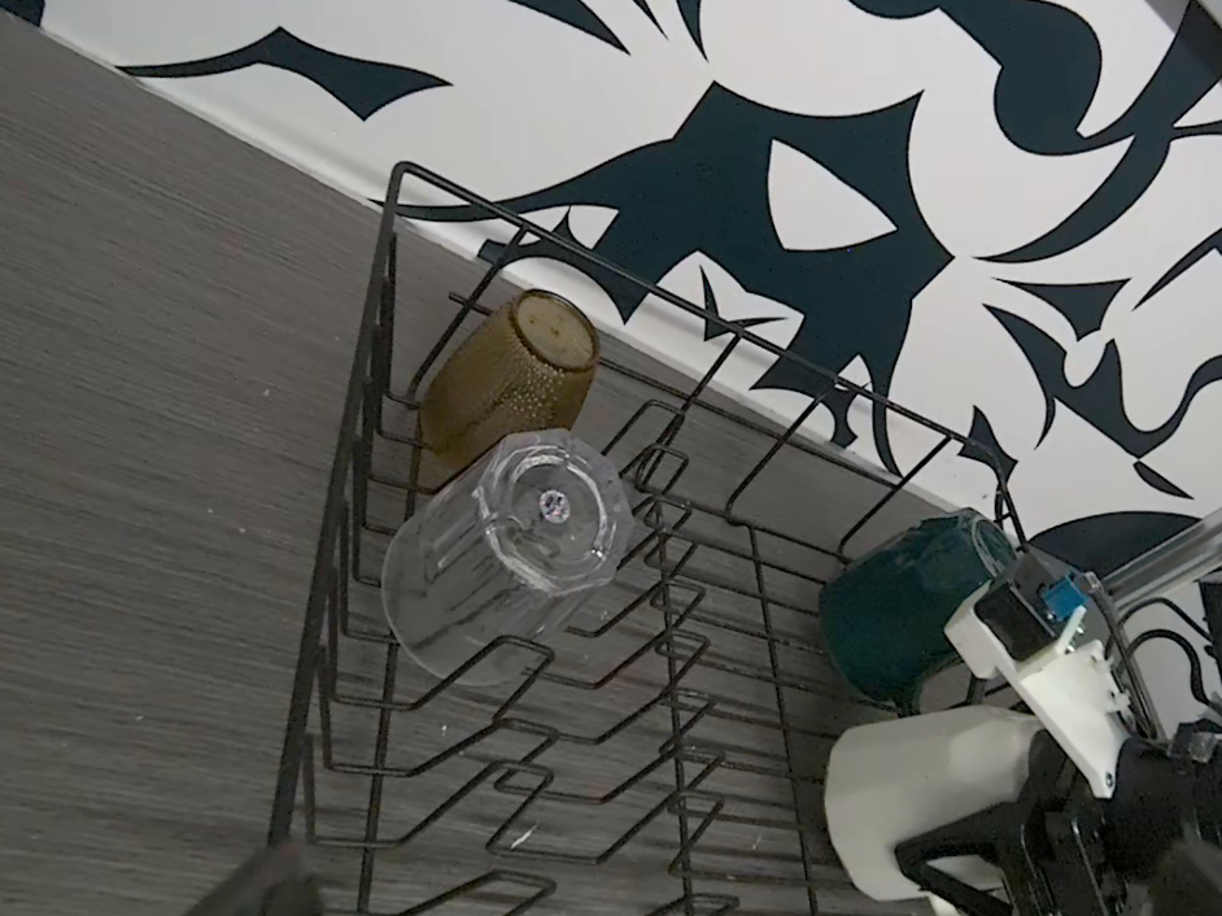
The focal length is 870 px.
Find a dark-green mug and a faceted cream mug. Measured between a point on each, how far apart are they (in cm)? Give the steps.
Dark-green mug: at (895, 606), depth ~ 52.3 cm
Faceted cream mug: at (917, 794), depth ~ 42.7 cm
Difference across the image ~ 6.6 cm
Depth difference = 52.3 - 42.7 = 9.6 cm
Total distance = sqrt(difference across the image**2 + depth difference**2) = sqrt(6.6**2 + 9.6**2) = 11.6 cm
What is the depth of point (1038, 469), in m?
0.85
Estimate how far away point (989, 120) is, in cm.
59.0
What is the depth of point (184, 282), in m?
0.43
